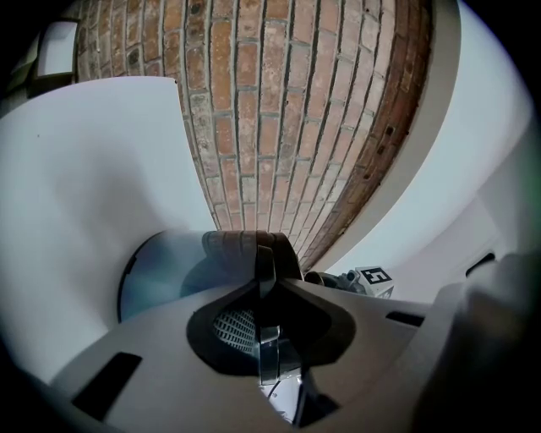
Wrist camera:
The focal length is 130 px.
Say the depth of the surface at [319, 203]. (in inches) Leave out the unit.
20.4
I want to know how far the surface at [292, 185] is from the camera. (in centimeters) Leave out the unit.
44.2
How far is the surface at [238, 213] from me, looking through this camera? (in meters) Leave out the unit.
0.521
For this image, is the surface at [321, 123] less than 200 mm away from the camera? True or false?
False.
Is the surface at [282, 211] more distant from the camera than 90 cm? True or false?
False.
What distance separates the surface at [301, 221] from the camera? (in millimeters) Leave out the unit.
600
